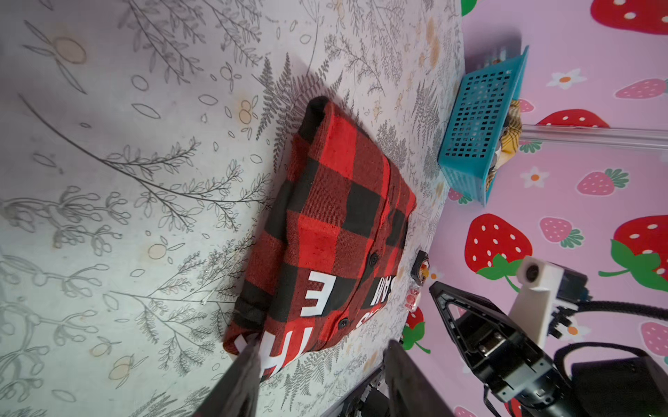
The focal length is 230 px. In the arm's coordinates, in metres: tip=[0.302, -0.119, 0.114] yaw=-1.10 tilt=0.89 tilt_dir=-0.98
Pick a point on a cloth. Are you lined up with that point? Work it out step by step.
Cloth: at (325, 256)
Spot straight below the gripper: (200, 259)
Gap right in the image ~ 0.075 m
Gap up in the image ~ -0.016 m
Image right, in the arm's axes = (cos(yaw), sin(yaw)) = (cos(-1.10), sin(-1.10)) = (0.454, -0.891)
Image up, in the arm's axes = (-sin(yaw), cos(yaw)) = (0.891, 0.454)
Move = gap right * image right + gap up * image up = 0.075 * (0.454, -0.891) + (-0.016) * (0.891, 0.454) = (0.020, -0.074) m
Goal = tip + move = (0.302, -0.119) + (0.020, -0.074) = (0.322, -0.193) m
Distance to move = sqrt(0.020**2 + (-0.074)**2) = 0.077 m
Lined up (within 0.02 m)? 0.077 >= 0.02, so no
